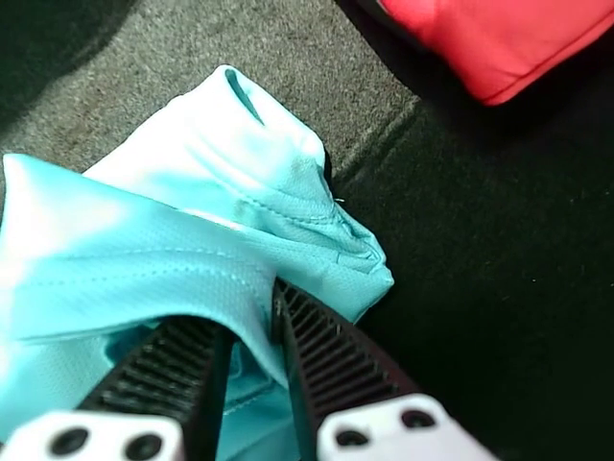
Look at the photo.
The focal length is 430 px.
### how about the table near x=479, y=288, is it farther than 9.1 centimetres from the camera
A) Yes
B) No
A

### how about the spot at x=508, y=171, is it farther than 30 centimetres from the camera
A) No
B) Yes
A

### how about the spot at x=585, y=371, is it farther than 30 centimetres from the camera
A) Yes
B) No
B

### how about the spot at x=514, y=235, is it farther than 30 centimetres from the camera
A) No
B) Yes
A

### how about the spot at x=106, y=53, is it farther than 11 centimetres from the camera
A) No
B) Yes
B

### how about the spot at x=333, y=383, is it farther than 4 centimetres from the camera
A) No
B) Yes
B

